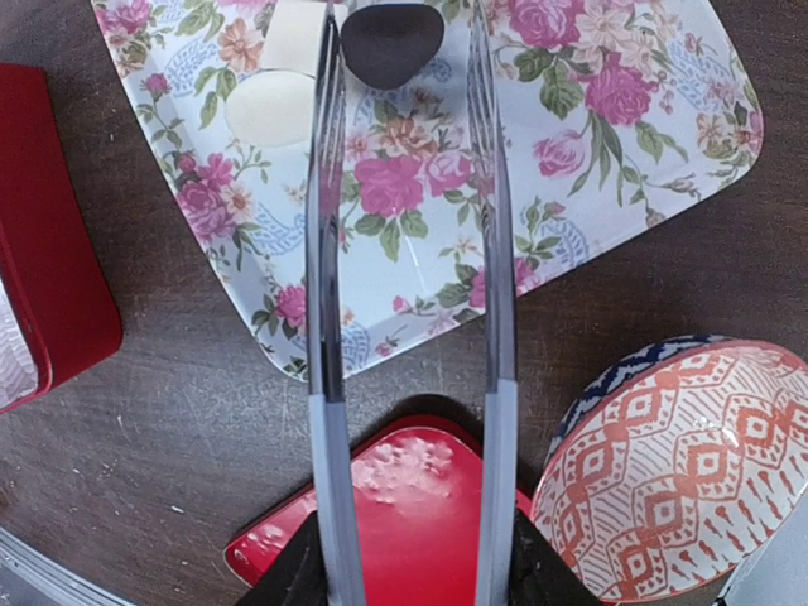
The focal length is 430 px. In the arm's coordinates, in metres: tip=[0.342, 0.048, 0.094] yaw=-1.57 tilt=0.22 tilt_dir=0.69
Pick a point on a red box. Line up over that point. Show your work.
Red box: at (59, 297)
Spot straight below the gripper: (445, 384)
Offset right in the image ≈ -0.172 m
Offset up in the image ≈ 0.044 m
Image right, in the arm's axes = (cos(yaw), sin(yaw)) = (cos(-1.57), sin(-1.57)) = (0.001, -1.000)
Image up, in the arm's axes = (-sin(yaw), cos(yaw)) = (1.000, 0.001)
Move = offset right × image right + offset up × image up = -0.172 × (0.001, -1.000) + 0.044 × (1.000, 0.001) = (0.044, 0.172) m
Goal = tip + move = (0.342, 0.048) + (0.044, 0.172) = (0.386, 0.220) m
Distance to move = √(0.044² + 0.172²) = 0.178 m
Lined up before the move (within 0.02 m)? 0.178 ≥ 0.02, so no
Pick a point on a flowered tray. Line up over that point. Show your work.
Flowered tray: at (633, 119)
Spot straight below the gripper: (445, 384)
Offset right in the image ≈ 0.071 m
Offset up in the image ≈ 0.106 m
Image right, in the arm's axes = (cos(yaw), sin(yaw)) = (cos(-1.57), sin(-1.57)) = (0.001, -1.000)
Image up, in the arm's axes = (-sin(yaw), cos(yaw)) = (1.000, 0.001)
Move = offset right × image right + offset up × image up = 0.071 × (0.001, -1.000) + 0.106 × (1.000, 0.001) = (0.106, -0.071) m
Goal = tip + move = (0.342, 0.048) + (0.106, -0.071) = (0.448, -0.023) m
Distance to move = √(0.106² + (-0.071)²) = 0.128 m
Lined up before the move (within 0.02 m)? 0.128 ≥ 0.02, so no
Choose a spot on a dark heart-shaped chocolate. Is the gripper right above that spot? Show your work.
Dark heart-shaped chocolate: at (392, 41)
Spot straight below the gripper: (445, 384)
Offset right in the image ≈ -0.013 m
Offset up in the image ≈ 0.127 m
Image right, in the arm's axes = (cos(yaw), sin(yaw)) = (cos(-1.57), sin(-1.57)) = (0.001, -1.000)
Image up, in the arm's axes = (-sin(yaw), cos(yaw)) = (1.000, 0.001)
Move = offset right × image right + offset up × image up = -0.013 × (0.001, -1.000) + 0.127 × (1.000, 0.001) = (0.127, 0.013) m
Goal = tip + move = (0.342, 0.048) + (0.127, 0.013) = (0.469, 0.061) m
Distance to move = √(0.127² + 0.013²) = 0.128 m
Lined up (within 0.02 m)? 0.128 ≥ 0.02, so no
